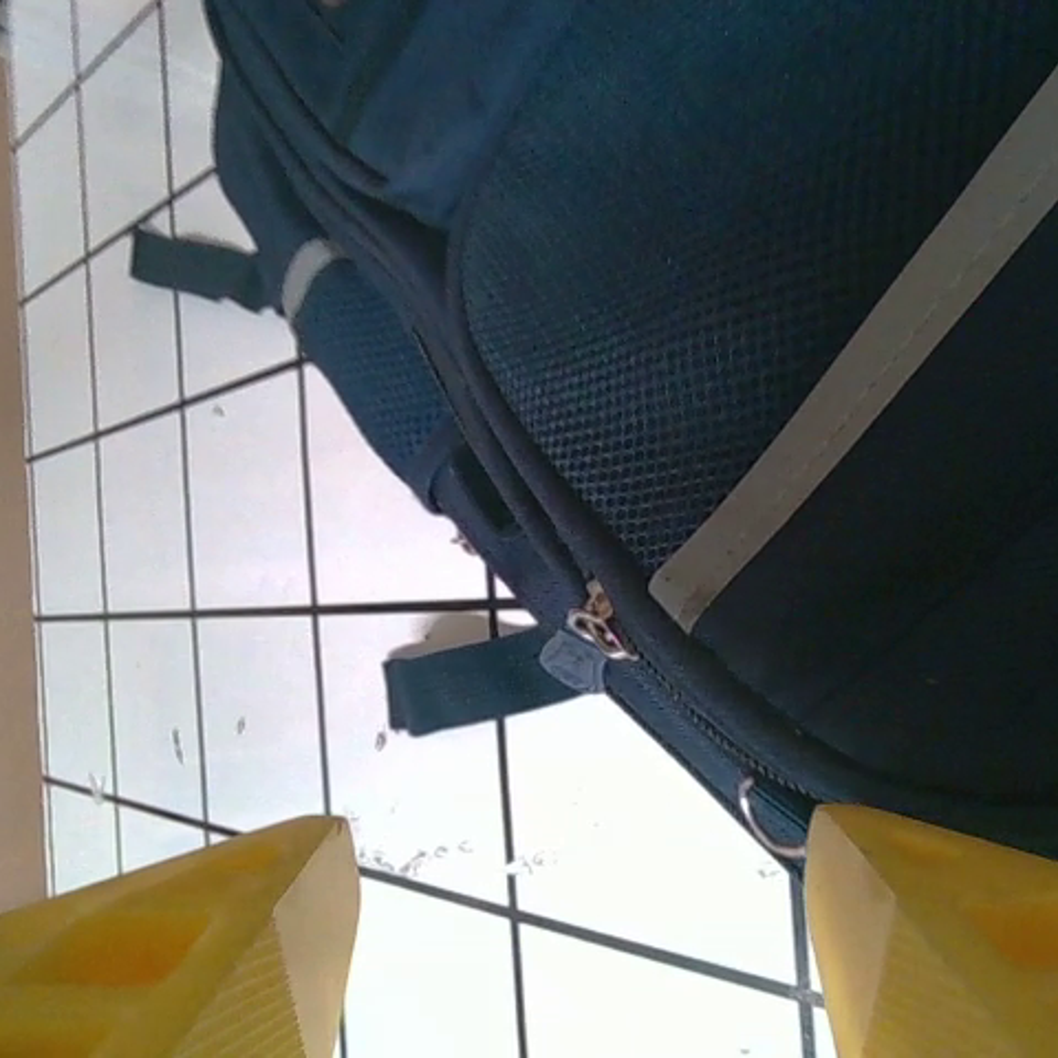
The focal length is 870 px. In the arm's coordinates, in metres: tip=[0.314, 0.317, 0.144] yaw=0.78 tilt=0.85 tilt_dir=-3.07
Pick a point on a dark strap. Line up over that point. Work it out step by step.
Dark strap: pixel (195, 265)
Going straight down, the gripper lands at: (789, 778)
Gap right in the picture ≈ -0.322 m
Gap up in the picture ≈ 0.178 m
Picture right, in the arm's axes = (cos(yaw), sin(yaw)) = (cos(0.78), sin(0.78)) = (0.711, 0.703)
Picture up, in the arm's axes = (-sin(yaw), cos(yaw)) = (-0.703, 0.711)
Move = gap right × picture right + gap up × picture up = -0.322 × (0.711, 0.703) + 0.178 × (-0.703, 0.711) = (-0.354, -0.100) m
Target = tip + move = (0.314, 0.317) + (-0.354, -0.100) = (-0.040, 0.217) m
Length of the move = √((-0.354)² + (-0.100)²) = 0.368 m
Lined up before moving (within 0.02 m)? 0.368 ≥ 0.02, so no
